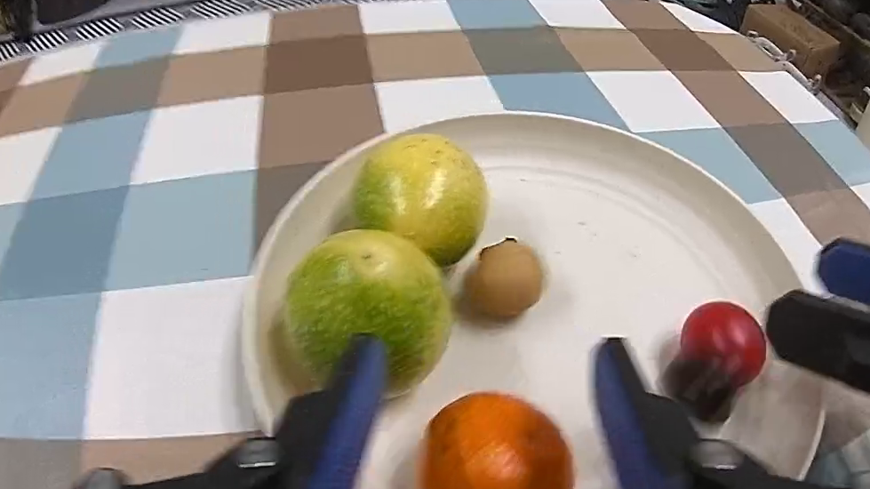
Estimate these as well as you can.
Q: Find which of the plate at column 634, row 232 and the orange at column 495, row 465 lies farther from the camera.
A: the plate
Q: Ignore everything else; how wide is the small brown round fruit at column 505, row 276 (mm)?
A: 24 millimetres
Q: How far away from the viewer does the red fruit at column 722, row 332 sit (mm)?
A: 162 millimetres
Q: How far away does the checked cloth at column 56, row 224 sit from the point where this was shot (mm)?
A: 195 millimetres
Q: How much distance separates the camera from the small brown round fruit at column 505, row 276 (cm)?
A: 17.6 centimetres
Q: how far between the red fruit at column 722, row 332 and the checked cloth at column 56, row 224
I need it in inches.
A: 11.0 inches
